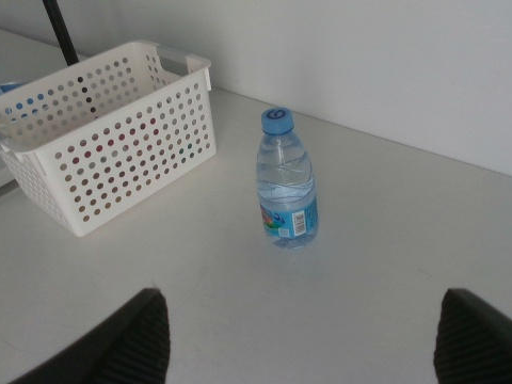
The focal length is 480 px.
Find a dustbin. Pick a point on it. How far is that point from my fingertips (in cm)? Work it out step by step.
Where the fingertips would meet: at (305, 319), depth ≈ 11.9 cm
Dustbin: at (98, 132), depth ≈ 54.5 cm
Forward = object depth − fingertip depth = 54.5 − 11.9 = 42.6 cm
Right of the fingertips ≈ -20.9 cm
Down from the fingertips ≈ -9.7 cm
Straight-line distance = √(forward² + right² + down²) = √(42.6² + (-20.9)² + (-9.7)²) = 48.4 cm
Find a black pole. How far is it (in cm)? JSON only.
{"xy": [60, 33], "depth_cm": 76.9}
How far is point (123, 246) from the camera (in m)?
0.61
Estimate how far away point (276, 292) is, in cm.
52.6
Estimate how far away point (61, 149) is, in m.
0.52
